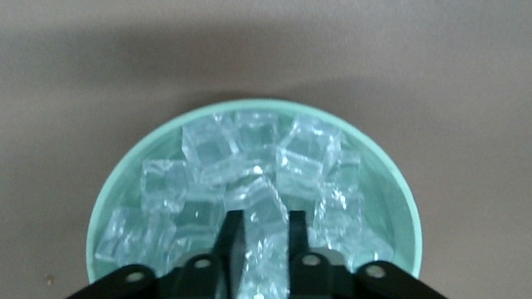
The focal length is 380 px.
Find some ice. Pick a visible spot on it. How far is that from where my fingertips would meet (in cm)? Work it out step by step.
Where the fingertips would meet: pixel (265, 232), depth ≈ 16.4 cm
Ice: pixel (165, 178), depth ≈ 15.7 cm
Forward = object depth - fingertip depth = 15.7 - 16.4 = -0.7 cm
Right of the fingertips ≈ -4.1 cm
Down from the fingertips ≈ -2.5 cm
Distance = √(forward² + right² + down²) = √((-0.7)² + (-4.1)² + (-2.5)²) = 4.9 cm
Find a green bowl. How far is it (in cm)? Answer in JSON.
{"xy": [391, 214], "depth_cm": 15.9}
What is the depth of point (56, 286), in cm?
20.9
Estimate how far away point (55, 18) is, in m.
0.179
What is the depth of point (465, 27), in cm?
19.0
